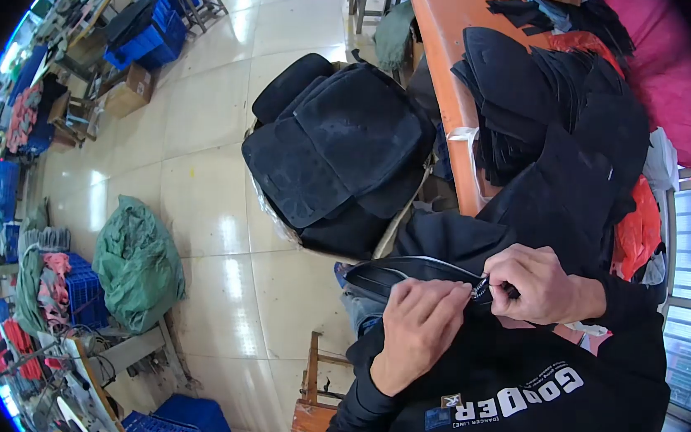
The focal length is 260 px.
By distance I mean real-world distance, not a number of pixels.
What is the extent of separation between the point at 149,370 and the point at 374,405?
1587 mm

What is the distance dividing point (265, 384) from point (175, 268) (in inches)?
32.34

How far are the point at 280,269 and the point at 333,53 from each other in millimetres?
1280

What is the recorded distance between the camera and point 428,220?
420 mm

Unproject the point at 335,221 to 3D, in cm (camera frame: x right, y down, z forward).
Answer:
(-2.7, 1.5, 68.2)

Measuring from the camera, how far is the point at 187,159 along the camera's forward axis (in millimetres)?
1250

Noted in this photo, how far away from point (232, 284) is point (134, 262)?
1.754 ft

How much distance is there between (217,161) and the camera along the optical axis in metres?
1.26

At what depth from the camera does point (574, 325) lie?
24.9 cm

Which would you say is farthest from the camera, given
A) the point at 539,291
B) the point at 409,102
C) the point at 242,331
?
the point at 242,331

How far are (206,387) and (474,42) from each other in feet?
6.55

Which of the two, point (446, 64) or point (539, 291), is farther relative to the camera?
point (446, 64)

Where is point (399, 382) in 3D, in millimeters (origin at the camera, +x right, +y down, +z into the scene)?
(60, 186, 237)

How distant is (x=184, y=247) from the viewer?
1.21 meters

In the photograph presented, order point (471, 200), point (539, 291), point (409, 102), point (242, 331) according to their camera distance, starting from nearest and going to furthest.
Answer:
1. point (539, 291)
2. point (471, 200)
3. point (409, 102)
4. point (242, 331)

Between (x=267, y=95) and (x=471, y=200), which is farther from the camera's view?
(x=267, y=95)

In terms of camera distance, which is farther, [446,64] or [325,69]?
[325,69]

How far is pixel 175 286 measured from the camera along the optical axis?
1146 millimetres

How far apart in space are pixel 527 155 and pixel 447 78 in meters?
0.28

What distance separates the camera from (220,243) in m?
1.23

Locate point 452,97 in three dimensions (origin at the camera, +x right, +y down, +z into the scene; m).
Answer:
(0.261, -0.296, 0.542)

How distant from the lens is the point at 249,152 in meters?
0.62

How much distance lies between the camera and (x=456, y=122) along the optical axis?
54.5cm
